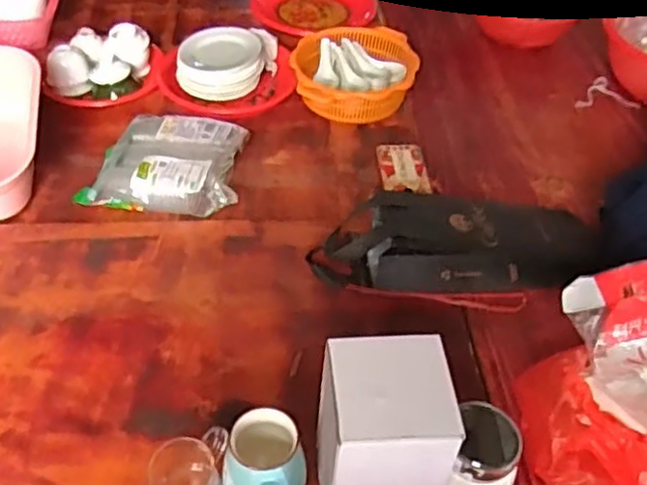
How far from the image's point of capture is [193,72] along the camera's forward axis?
123.8 cm

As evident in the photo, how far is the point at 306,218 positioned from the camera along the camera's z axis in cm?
103.8

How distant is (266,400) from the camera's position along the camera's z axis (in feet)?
2.679

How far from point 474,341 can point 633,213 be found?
0.862 feet

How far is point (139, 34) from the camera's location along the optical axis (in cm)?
129.0

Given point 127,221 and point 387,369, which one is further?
point 127,221

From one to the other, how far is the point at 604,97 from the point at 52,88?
1021mm

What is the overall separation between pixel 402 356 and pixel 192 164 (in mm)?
516

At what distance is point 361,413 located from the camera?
620mm

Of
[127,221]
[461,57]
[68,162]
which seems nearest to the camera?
[127,221]

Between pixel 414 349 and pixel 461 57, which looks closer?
pixel 414 349

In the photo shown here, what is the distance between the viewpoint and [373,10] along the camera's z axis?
4.719ft

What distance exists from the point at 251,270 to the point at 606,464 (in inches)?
19.46

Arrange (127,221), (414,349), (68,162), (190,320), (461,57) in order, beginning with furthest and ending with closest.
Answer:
(461,57) → (68,162) → (127,221) → (190,320) → (414,349)

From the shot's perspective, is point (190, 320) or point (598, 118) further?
point (598, 118)

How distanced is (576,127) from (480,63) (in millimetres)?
246

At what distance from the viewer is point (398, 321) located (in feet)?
2.983

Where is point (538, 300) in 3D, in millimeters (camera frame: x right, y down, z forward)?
(289, 79, 939)

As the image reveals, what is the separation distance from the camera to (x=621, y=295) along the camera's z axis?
81.2 cm

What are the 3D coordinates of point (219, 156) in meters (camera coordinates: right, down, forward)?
(-0.157, -0.129, 1.041)

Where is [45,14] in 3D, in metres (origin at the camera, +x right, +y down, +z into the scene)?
(-0.547, -0.451, 1.353)

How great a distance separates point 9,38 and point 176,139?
0.556 m

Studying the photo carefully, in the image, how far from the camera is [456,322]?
909 mm
